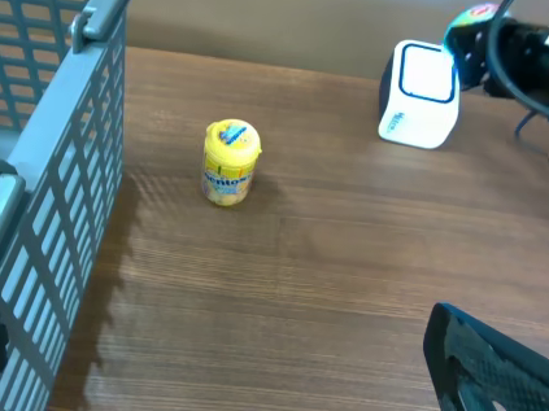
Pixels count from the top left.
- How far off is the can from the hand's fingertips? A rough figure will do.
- 0.33 meters.
